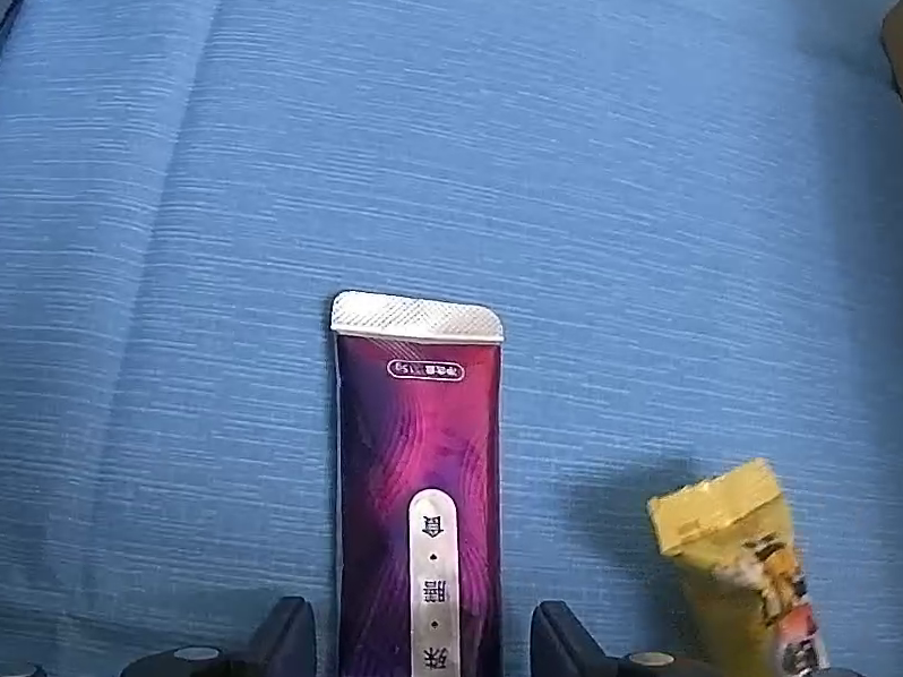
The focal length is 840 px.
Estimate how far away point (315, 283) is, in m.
0.205
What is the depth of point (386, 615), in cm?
17.2
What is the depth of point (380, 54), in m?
0.232
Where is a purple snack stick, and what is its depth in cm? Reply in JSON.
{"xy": [420, 565], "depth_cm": 17.6}
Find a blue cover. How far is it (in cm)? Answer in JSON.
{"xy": [450, 111], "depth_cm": 23.0}
